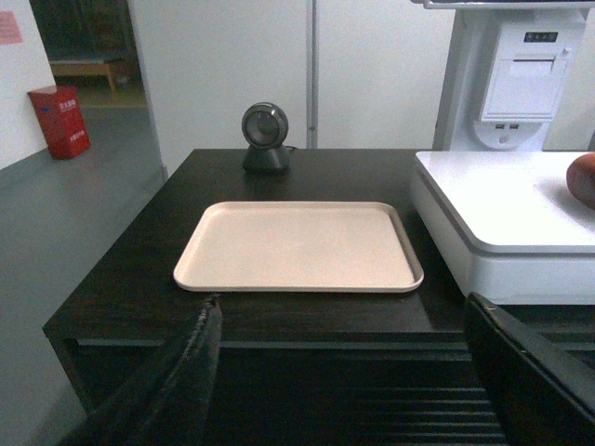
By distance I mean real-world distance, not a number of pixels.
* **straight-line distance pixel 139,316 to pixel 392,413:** 30.7cm
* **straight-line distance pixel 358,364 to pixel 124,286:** 28.9cm
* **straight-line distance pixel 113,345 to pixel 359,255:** 30.7cm
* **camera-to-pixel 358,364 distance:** 39.3cm
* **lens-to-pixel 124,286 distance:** 44.6cm
